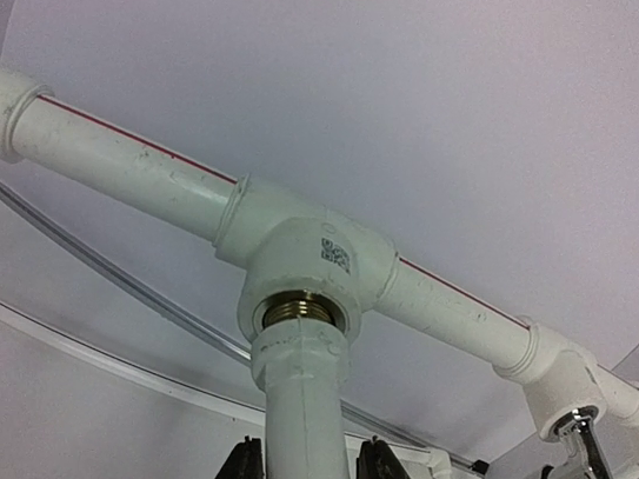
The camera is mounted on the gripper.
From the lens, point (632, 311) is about 49.3 cm away.
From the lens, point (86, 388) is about 42.3 cm away.
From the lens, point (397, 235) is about 52.0 cm away.
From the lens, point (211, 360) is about 57.4 cm away.
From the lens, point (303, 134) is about 48.8 cm away.
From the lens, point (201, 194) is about 13.7 cm away.
